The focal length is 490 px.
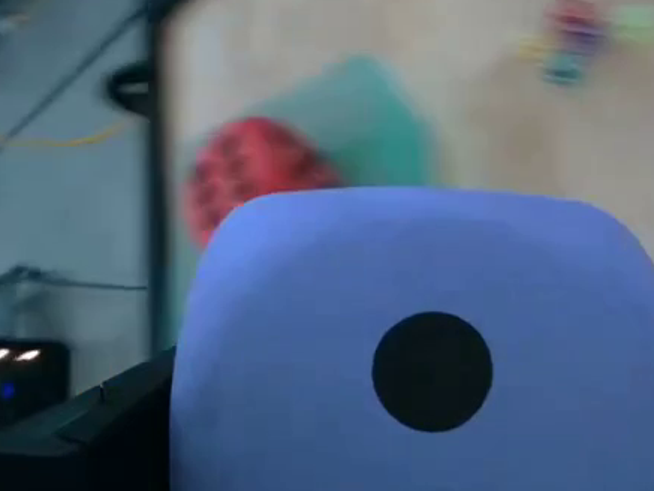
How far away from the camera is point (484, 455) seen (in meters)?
0.062

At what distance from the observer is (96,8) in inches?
103.45

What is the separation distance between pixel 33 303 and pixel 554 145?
2.742 meters

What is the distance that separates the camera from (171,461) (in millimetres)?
74

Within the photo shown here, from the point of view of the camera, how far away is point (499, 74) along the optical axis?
279mm

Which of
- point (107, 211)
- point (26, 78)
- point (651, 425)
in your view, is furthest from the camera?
point (26, 78)

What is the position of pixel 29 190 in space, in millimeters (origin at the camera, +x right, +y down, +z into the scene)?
(-1598, -293, 2745)

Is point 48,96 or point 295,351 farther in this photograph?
point 48,96

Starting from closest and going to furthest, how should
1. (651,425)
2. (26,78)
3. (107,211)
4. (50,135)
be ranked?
(651,425)
(107,211)
(50,135)
(26,78)

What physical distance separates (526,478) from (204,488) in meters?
0.043

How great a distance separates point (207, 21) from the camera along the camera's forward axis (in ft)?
1.564

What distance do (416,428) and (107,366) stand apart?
217.3 cm

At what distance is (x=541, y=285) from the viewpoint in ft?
0.215

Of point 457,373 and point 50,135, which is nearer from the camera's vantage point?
point 457,373

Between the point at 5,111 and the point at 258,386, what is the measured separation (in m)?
3.755

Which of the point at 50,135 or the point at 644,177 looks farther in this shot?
the point at 50,135

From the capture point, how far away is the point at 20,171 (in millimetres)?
2858

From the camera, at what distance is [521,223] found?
0.227 ft

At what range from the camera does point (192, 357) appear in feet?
0.230

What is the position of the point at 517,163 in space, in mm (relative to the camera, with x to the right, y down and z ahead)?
(106, -45, 263)

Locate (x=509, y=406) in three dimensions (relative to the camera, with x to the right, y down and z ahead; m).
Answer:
(0.025, 0.022, 0.063)

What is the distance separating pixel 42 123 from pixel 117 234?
1133 millimetres

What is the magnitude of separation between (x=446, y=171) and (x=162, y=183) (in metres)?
0.291
